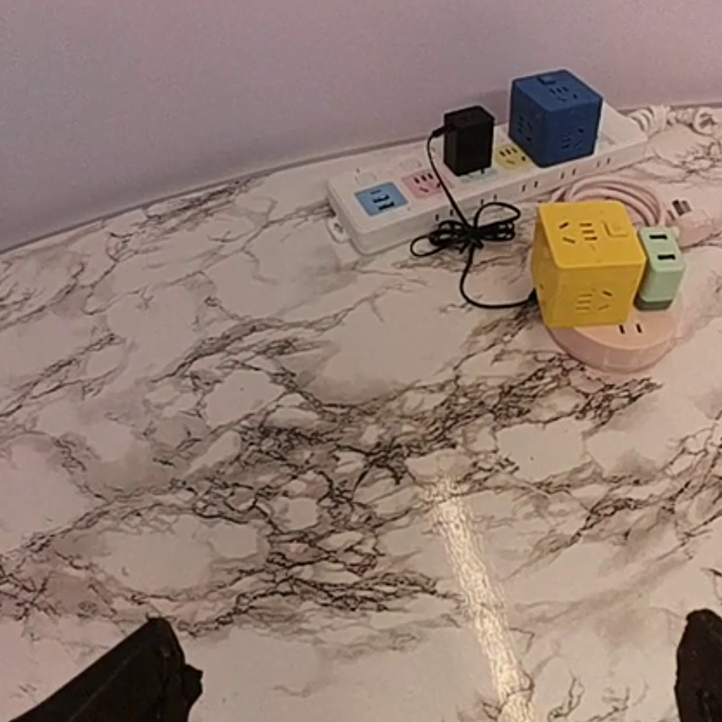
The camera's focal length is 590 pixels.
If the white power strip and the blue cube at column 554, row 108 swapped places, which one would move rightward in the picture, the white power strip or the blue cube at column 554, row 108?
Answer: the white power strip
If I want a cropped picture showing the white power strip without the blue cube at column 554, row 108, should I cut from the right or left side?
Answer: right
